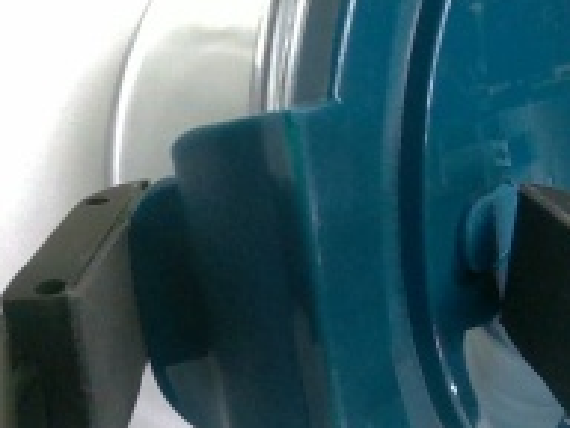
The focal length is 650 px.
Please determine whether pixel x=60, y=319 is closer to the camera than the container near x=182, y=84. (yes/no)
yes
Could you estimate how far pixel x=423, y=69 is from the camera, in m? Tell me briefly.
From the lens, pixel x=423, y=69 is about 0.09 m away.
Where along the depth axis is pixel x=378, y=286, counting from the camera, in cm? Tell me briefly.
In this image, the depth of pixel x=378, y=286 is roughly 9 cm.
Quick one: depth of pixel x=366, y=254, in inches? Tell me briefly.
From where the picture was taken, pixel x=366, y=254 is about 3 in away.
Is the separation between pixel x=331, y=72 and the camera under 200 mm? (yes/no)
yes
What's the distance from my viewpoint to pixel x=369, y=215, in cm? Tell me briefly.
The depth of pixel x=369, y=215 is 8 cm.
